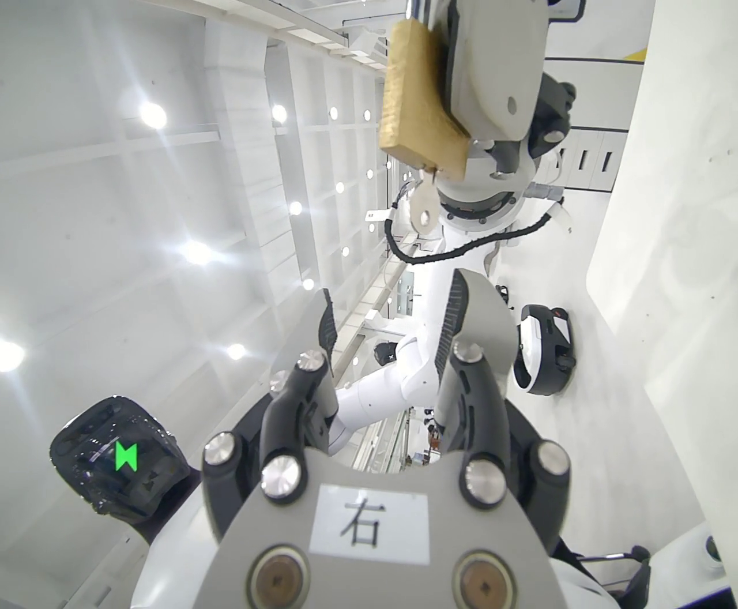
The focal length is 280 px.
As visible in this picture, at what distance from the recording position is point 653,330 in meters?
0.315

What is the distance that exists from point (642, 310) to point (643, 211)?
0.134 meters

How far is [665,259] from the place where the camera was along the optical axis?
12.10 inches

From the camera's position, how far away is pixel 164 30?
368.0cm

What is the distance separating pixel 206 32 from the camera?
4118 mm

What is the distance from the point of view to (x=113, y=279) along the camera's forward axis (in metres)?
3.755

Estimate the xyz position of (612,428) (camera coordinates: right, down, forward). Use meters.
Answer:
(1.085, 0.688, 1.256)

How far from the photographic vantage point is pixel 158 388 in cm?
445.1

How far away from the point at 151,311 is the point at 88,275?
1009 mm

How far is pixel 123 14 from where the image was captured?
3186mm

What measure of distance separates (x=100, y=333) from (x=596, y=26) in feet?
22.548

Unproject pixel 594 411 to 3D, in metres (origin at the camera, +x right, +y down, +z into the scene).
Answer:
(1.129, 0.679, 1.428)

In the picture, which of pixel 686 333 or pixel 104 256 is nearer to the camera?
pixel 686 333

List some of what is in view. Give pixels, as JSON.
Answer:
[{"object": "key", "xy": [426, 207]}, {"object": "padlock", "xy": [418, 110]}]

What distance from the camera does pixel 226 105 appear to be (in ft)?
14.676

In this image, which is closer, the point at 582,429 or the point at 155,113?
the point at 582,429

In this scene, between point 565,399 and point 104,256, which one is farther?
point 104,256

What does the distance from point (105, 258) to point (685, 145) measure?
5441 mm
